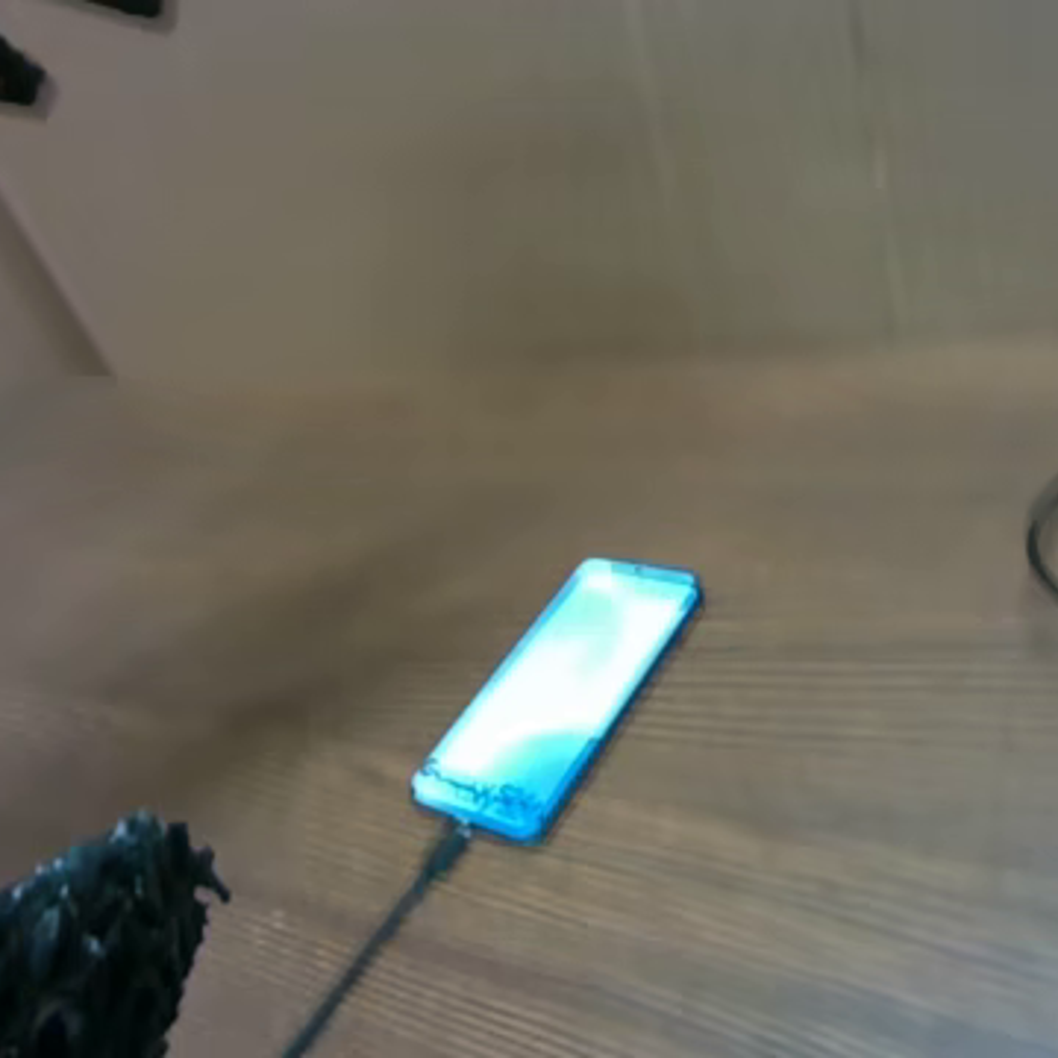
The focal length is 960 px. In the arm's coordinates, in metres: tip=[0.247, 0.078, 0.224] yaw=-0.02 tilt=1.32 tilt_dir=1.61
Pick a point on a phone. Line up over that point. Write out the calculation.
Phone: pixel (501, 768)
Going straight down, the gripper lands: below the image
Offset right in the image ≈ -0.138 m
Offset up in the image ≈ 0.205 m
Image right, in the arm's axes = (cos(yaw), sin(yaw)) = (cos(-0.02), sin(-0.02)) = (1.000, -0.020)
Image up, in the arm's axes = (-sin(yaw), cos(yaw)) = (0.020, 1.000)
Move = offset right × image right + offset up × image up = -0.138 × (1.000, -0.020) + 0.205 × (0.020, 1.000) = (-0.134, 0.208) m
New position = tip + move = (0.247, 0.078) + (-0.134, 0.208) = (0.113, 0.286) m
Length of the move = √((-0.134)² + 0.208²) = 0.247 m
Lined up to begin with (within 0.02 m)? 0.247 ≥ 0.02, so no
